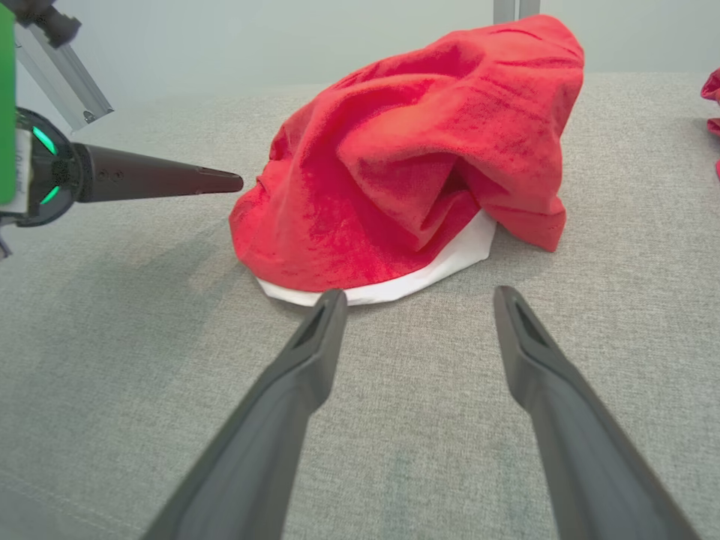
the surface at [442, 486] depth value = 156 millimetres
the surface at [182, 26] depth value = 798 millimetres
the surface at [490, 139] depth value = 146 millimetres
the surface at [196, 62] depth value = 852 millimetres
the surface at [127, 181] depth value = 188 millimetres
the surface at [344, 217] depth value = 197 millimetres
